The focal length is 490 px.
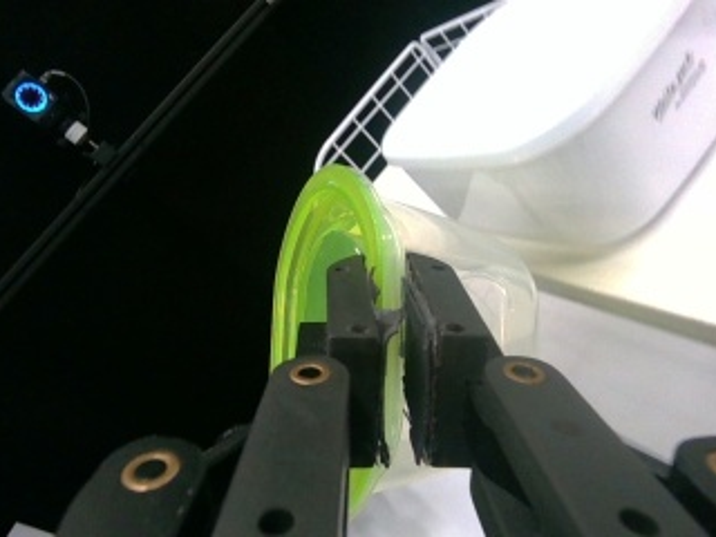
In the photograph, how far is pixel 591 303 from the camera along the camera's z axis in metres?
0.185

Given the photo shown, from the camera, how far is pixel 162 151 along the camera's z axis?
3.561 ft

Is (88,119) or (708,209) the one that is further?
(88,119)

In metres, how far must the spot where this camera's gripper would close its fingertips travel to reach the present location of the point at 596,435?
0.061

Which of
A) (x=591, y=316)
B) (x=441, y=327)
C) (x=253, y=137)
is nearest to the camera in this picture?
(x=441, y=327)

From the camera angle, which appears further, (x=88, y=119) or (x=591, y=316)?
(x=88, y=119)

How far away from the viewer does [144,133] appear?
1.041m

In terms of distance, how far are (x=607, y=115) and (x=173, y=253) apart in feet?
3.679

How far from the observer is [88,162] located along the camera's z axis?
1038mm

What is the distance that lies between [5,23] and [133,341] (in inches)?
28.14

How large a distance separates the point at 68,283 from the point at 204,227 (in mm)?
325

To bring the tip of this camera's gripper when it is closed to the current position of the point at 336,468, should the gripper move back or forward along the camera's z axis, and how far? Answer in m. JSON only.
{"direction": "back", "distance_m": 0.059}

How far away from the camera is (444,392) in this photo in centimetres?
7.7

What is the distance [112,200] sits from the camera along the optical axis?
1.065 metres

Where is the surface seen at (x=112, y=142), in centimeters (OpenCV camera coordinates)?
(-53.8, -27.7, 104.6)

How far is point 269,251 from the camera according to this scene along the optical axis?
1258 millimetres

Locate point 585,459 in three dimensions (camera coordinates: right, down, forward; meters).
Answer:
(0.025, 0.021, 0.053)

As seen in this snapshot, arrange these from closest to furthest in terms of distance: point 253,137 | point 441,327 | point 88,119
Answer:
point 441,327, point 88,119, point 253,137

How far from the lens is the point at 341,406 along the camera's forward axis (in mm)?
64

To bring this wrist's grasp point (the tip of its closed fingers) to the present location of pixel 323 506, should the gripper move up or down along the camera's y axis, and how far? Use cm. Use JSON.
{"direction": "down", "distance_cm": 1.8}

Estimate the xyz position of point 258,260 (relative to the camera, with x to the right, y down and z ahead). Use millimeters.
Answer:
(-258, -20, 1251)

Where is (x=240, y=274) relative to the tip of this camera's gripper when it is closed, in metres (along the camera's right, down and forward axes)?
(-0.307, 0.008, 1.126)

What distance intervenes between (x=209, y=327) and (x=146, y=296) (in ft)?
0.572

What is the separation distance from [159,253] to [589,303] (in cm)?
110.7

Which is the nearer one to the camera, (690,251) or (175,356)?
(690,251)

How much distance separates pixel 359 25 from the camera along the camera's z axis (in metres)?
1.202

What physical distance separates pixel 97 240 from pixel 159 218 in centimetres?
14.3
